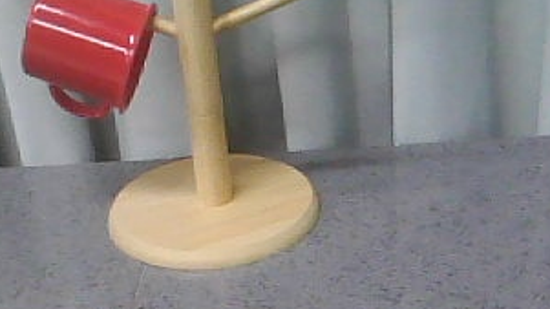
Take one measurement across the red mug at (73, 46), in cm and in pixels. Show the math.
Actual span ≈ 7.1 cm
Endpoints: (26, 32), (141, 67)
Span in the image = √((141 − 26)² + (67 − 32)²) = 120 px
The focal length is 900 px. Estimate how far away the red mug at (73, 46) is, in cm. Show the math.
Depth = focal length × actual span / span in the image = 900 × 7.1 / 120 = 53.2 cm
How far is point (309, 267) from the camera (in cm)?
58.4
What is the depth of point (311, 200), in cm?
64.0
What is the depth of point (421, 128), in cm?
73.5
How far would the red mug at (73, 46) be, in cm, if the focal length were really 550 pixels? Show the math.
Depth = focal length × actual span / span in the image = 550 × 7.1 / 120 = 32.5 cm
